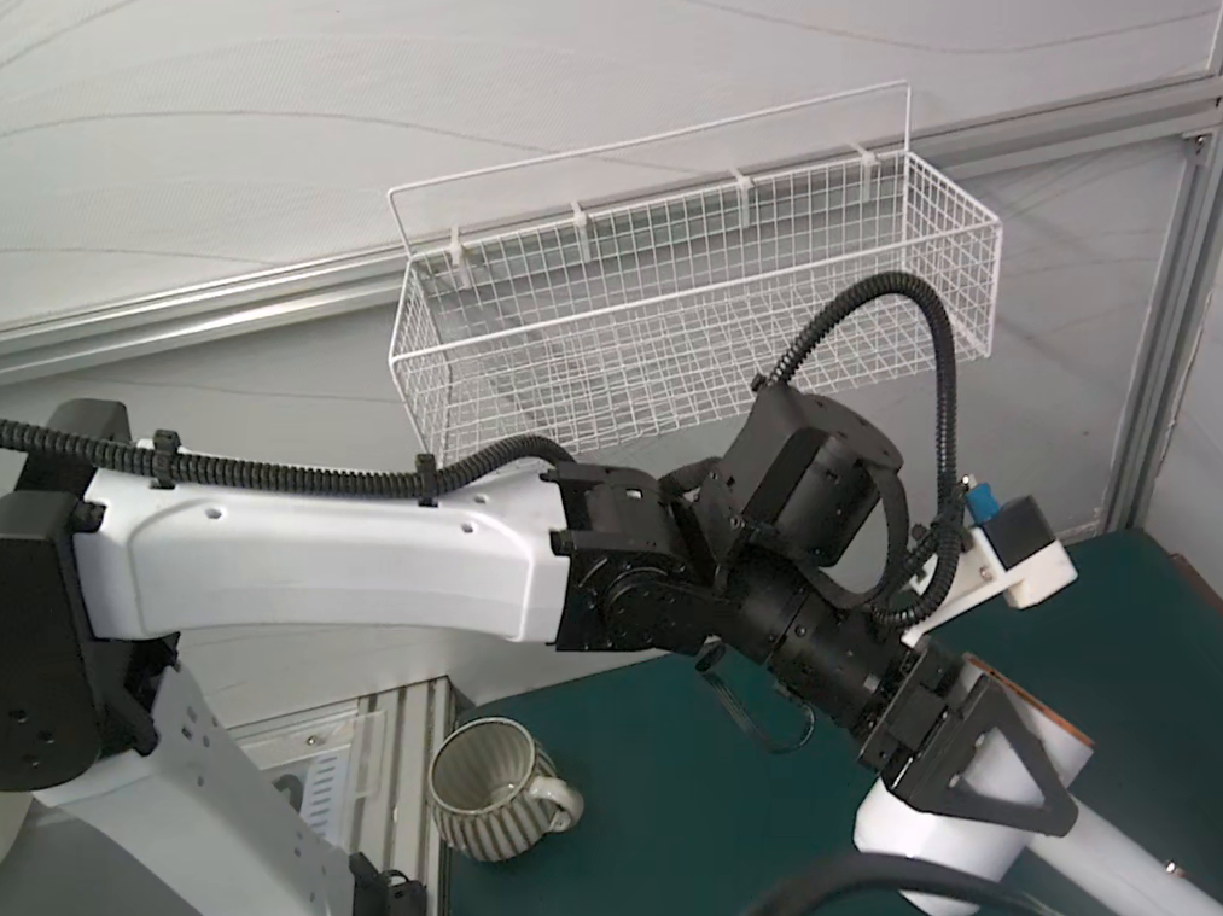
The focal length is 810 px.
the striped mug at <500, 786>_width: 10 cm
